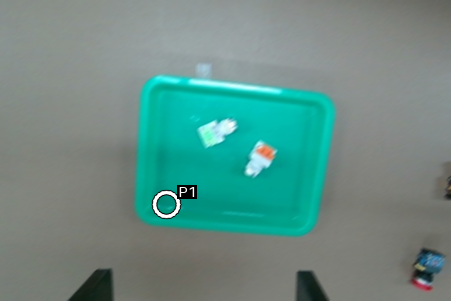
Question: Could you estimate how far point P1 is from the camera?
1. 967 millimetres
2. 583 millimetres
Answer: 2

